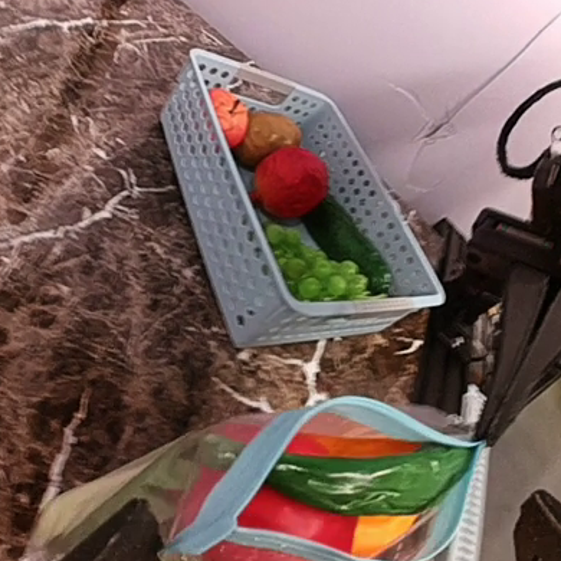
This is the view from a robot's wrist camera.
**Question:** To pick up the red fruit at 291,177, how wide is it across?
Options: 73 mm | 46 mm
**Answer:** 73 mm

**Question:** Which is closest to the camera between the cucumber at 333,227 and the bag?
Options: the cucumber | the bag
**Answer:** the bag

